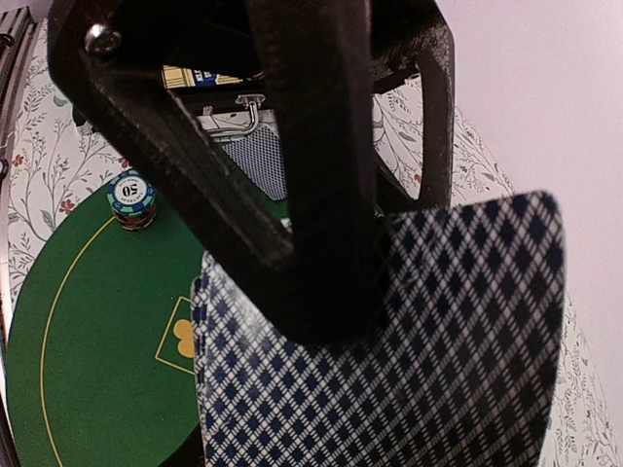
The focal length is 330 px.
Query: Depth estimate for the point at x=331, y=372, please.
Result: 5.2 centimeters
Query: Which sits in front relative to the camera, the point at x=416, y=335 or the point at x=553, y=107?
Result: the point at x=416, y=335
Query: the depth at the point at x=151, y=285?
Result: 24.6 centimeters
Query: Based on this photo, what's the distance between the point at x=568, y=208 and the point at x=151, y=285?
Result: 58.5 centimeters
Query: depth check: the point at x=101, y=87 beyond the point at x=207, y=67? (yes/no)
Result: no
